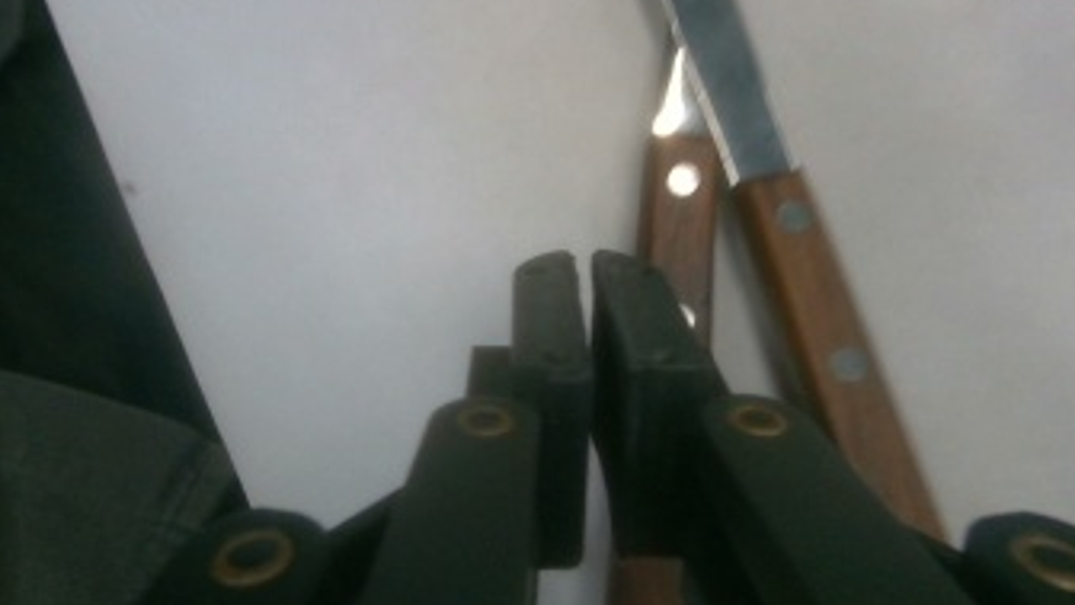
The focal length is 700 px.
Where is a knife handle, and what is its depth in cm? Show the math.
Position in the image: (843, 385)
Endpoints: (802, 376), (870, 350)
Size in the image = √((870 − 802)² + (376 − 350)²) = 73 px
Physical size ≈ 1.0 cm
Distance = focal length × physical size / size in the image = 700 × 1.0 / 73 = 9.6 cm
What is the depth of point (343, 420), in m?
0.128
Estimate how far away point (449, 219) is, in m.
0.138
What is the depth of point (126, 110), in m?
0.146
